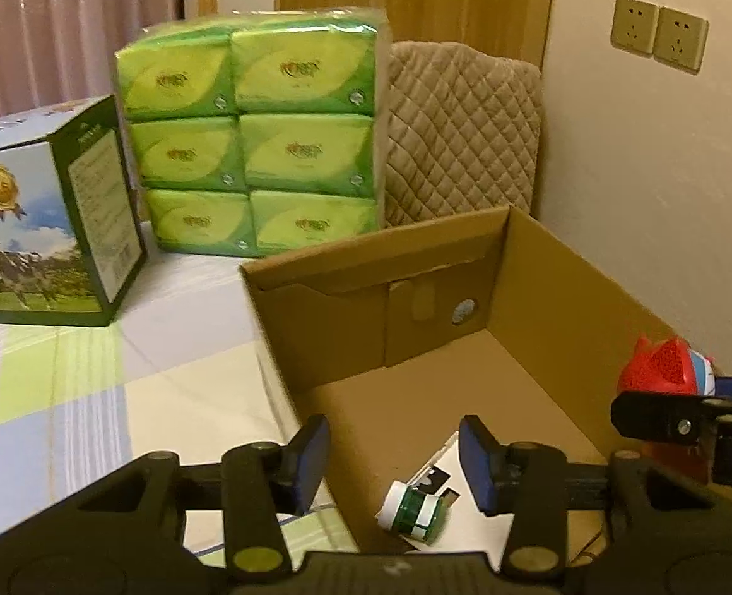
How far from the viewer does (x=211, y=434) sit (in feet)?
1.10

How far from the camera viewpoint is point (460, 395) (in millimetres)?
368

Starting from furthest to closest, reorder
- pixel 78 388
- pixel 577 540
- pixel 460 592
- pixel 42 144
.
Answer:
pixel 78 388, pixel 42 144, pixel 577 540, pixel 460 592

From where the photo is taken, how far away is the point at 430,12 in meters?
0.60

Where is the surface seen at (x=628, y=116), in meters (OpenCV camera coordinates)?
(0.426, -0.302, 0.646)

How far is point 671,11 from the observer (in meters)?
0.50

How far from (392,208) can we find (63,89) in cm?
104.8

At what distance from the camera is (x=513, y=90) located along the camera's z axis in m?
0.68

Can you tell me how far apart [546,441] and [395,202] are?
0.44 m

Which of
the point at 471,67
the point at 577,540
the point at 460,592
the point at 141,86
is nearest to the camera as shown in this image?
the point at 460,592

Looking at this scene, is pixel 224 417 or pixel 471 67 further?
pixel 471 67

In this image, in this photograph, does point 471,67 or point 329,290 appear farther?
point 471,67

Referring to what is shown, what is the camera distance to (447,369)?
0.39 meters

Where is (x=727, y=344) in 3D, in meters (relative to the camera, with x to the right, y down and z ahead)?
(0.575, 0.072, 0.588)

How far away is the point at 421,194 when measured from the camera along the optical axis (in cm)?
70.0

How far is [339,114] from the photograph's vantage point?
1.314ft

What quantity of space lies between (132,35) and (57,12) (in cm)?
25.1

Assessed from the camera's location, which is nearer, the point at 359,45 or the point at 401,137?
the point at 359,45

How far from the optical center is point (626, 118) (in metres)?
0.65

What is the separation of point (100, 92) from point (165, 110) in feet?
3.03

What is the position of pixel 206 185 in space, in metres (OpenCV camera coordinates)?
(-0.166, -0.116, 0.462)

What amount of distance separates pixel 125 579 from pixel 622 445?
33.5cm

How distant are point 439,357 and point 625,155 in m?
0.55
